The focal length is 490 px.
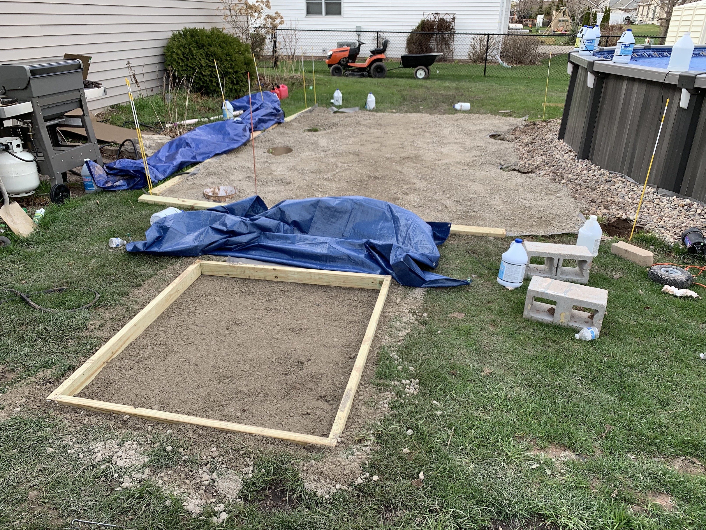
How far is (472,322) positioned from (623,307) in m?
1.18

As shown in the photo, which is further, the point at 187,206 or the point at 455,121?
the point at 455,121

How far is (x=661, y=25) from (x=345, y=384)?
2946 cm

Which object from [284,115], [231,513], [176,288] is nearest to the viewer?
[231,513]

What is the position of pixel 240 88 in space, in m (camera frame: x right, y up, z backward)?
(-2.59, 4.07, -11.20)

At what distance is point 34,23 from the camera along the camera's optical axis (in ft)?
24.7

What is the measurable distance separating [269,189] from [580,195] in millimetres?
3851

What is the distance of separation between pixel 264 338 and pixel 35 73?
412 cm

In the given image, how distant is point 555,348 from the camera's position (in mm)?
3209

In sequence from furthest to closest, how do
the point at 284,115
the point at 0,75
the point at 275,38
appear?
1. the point at 275,38
2. the point at 284,115
3. the point at 0,75

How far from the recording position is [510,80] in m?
15.5

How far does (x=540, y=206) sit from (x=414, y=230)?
77.7 inches

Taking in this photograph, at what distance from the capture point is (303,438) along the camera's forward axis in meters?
2.44

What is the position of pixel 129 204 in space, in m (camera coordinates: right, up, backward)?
(-2.59, 0.70, -5.63)

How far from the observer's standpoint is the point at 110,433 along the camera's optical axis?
2.52 metres

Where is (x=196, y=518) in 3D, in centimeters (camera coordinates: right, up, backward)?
(-67, -109, -209)

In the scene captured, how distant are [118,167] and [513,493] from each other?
5.77 meters

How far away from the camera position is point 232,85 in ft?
36.3

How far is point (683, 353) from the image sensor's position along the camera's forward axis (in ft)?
10.3

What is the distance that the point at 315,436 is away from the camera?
8.19ft

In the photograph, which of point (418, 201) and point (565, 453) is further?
point (418, 201)

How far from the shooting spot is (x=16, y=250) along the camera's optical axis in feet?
14.7

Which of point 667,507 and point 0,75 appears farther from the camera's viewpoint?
point 0,75
